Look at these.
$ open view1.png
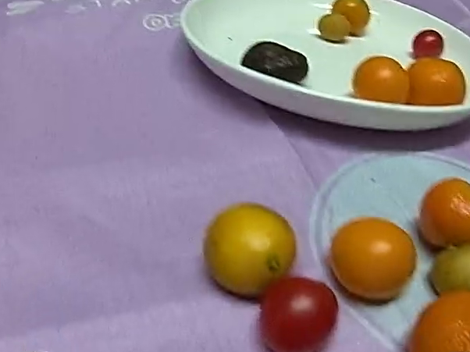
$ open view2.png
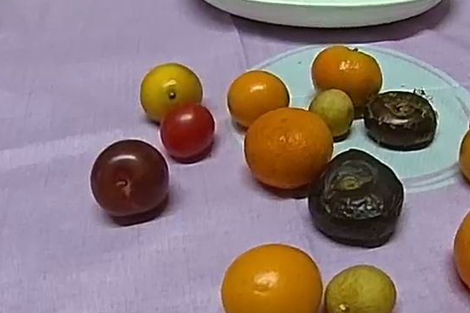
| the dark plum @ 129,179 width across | 1.5 inches |
